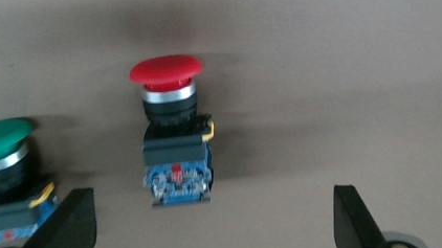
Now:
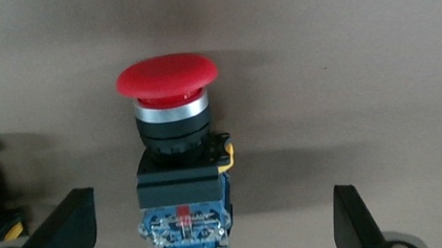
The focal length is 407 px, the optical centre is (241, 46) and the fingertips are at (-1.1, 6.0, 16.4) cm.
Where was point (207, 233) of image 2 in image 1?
[194, 186]
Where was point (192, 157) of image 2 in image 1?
[183, 128]
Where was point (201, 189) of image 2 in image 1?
[190, 152]
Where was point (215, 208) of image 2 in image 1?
[200, 166]
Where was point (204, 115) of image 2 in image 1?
[193, 98]
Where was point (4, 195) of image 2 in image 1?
[39, 162]
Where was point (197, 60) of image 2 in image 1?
[187, 59]
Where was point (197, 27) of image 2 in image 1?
[188, 35]
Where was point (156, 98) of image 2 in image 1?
[157, 85]
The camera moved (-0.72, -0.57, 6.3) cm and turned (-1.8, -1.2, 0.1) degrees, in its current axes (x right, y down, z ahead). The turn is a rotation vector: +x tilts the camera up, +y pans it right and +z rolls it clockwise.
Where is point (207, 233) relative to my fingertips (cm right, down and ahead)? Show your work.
Same point in image 1: (194, 186)
Lens distortion: small
Corrected for the turn = (194, 186) rotated by (1.8, 1.2, -0.1) degrees = (203, 172)
Shift in y = 172 − 233 = -61 px
Pixels from centre = 172 − 46 = 126 px
Depth = (focal length × move down − pixels from centre × move ahead) / shift = (407 × (-0.57) − 126 × 6.3) / (-61) = (-231.99 − 793.8) / (-61) = -1025.79 / (-61) = 16.8 cm
Right of the camera = (x − centre x) × depth / focal length = (207 − 241) × 16.8 / 407 = -1.4 cm
Down from the camera = (y − centre y) × depth / focal length = (233 − 46) × 16.8 / 407 = 7.7 cm
Offset = (right, down, depth) − fingertips = (-1.4, 7.7, 16.8) − (-1.1, 6.0, 16.4) = (-0.3, 1.7, 0.4) cm
If I closed now, would that point be between the fingertips? no
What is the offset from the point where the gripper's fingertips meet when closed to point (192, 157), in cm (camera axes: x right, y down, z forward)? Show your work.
Same point in image 1: (183, 128)
Lens distortion: small
Corrected for the turn = (183, 128) rotated by (1.8, 1.2, -0.1) degrees = (192, 115)
Shift in y = 115 − 157 = -42 px
Pixels from centre = 115 − 46 = 69 px
Depth = (focal length × move down − pixels from centre × move ahead) / shift = (407 × (-0.57) − 69 × 6.3) / (-42) = (-231.99 − 434.7) / (-42) = -666.69 / (-42) = 15.9 cm
Right of the camera = (x − centre x) × depth / focal length = (192 − 241) × 15.9 / 407 = -1.9 cm
Down from the camera = (y − centre y) × depth / focal length = (157 − 46) × 15.9 / 407 = 4.3 cm
Offset = (right, down, depth) − fingertips = (-1.9, 4.3, 15.9) − (-1.1, 6.0, 16.4) = (-0.8, -1.7, -0.5) cm
If I closed now, would that point be between the fingertips? maybe
